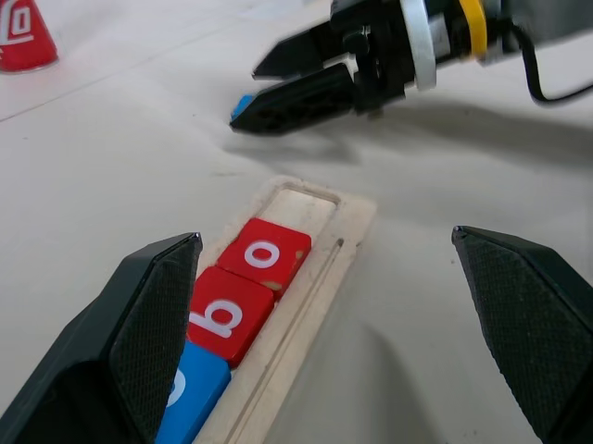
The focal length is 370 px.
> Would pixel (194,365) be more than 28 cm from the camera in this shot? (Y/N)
N
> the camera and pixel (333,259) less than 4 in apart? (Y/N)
N
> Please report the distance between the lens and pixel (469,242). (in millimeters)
96 mm
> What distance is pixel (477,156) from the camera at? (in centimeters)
22 cm
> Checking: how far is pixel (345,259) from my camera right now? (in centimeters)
16 cm
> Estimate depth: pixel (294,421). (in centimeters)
12 cm
